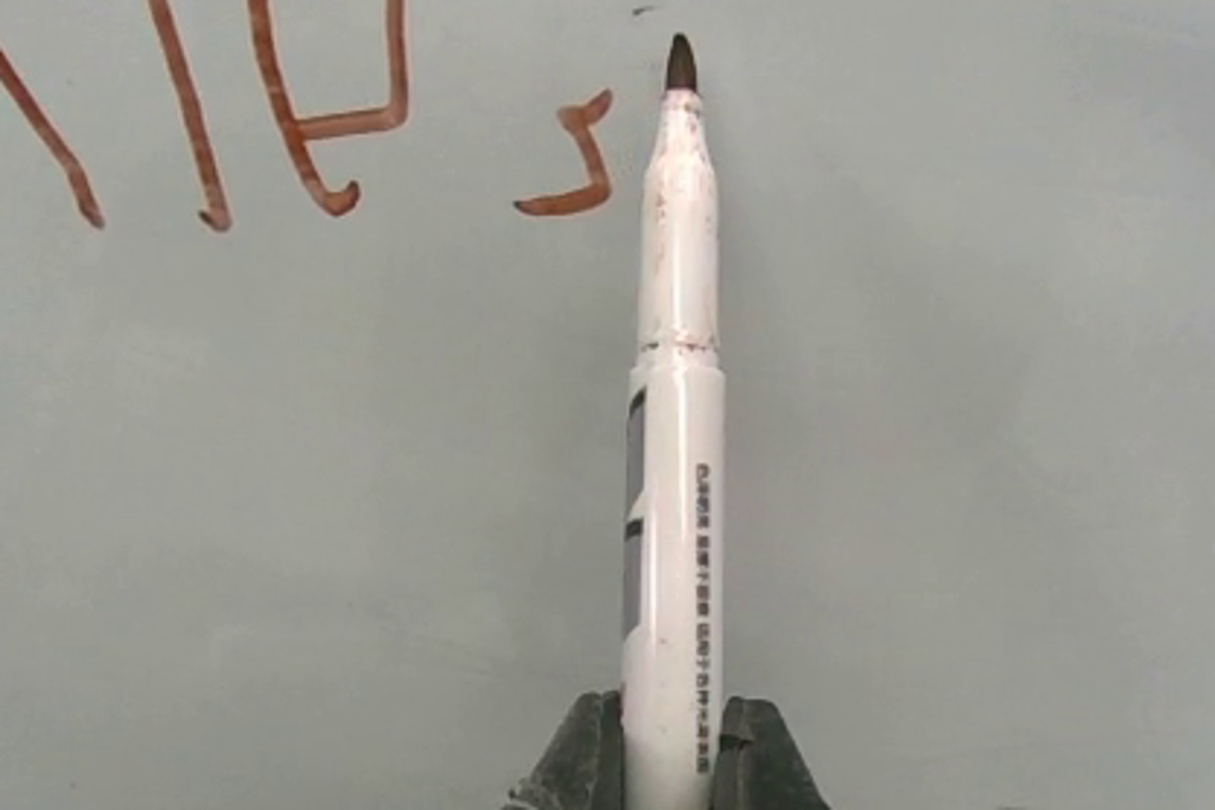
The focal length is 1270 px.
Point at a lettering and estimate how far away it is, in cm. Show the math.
Pixel: (321, 129)
Opposite edges: (257, 61), (402, 42)
Size in pixels = sqrt((402 - 257)**2 + (61 - 42)**2) = 146 px
Actual size ~ 1.7 cm
Depth = focal length * actual size / size in pixels = 1270 * 1.7 / 146 = 14.8 cm
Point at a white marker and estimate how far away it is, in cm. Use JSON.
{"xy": [671, 391], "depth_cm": 12.5}
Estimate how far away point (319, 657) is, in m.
0.210
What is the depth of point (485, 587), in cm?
19.7
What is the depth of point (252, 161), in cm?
15.2
